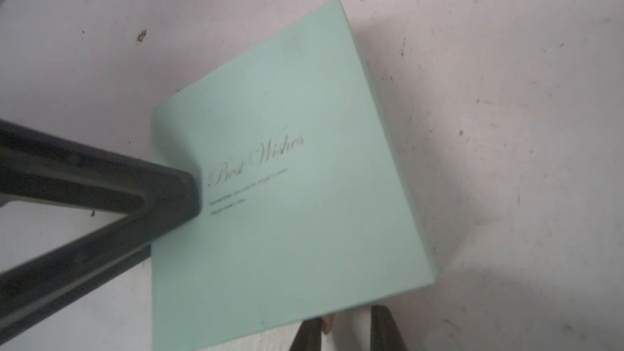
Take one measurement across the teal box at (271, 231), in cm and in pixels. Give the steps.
True size ≈ 9.3 cm
Edges: (223, 65), (297, 321)
Size in the image = √((297 - 223)² + (321 - 65)²) = 266 px
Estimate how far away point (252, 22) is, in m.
0.16
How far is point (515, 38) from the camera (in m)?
0.10
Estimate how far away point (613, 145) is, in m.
0.08
